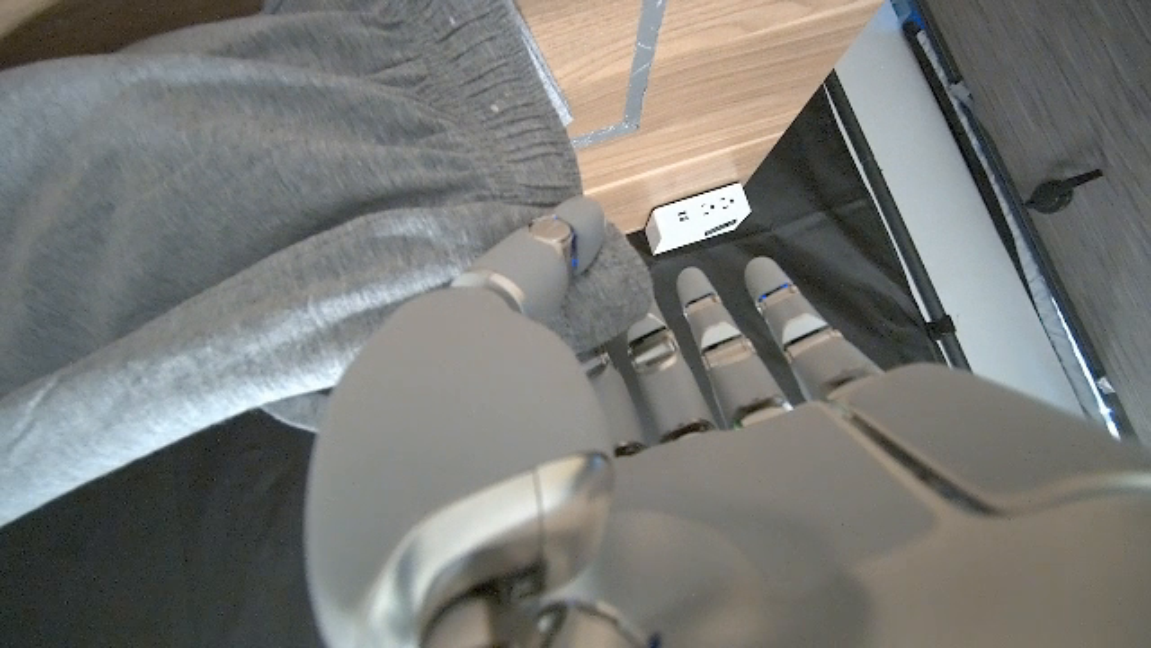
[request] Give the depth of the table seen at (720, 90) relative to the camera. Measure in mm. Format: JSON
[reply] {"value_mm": 380}
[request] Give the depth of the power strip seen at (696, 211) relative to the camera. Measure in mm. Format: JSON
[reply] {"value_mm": 579}
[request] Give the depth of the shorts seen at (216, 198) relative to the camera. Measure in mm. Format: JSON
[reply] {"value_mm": 131}
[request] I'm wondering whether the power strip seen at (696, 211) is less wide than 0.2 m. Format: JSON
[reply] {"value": true}
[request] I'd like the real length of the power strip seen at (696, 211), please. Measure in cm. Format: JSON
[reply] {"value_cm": 15.1}
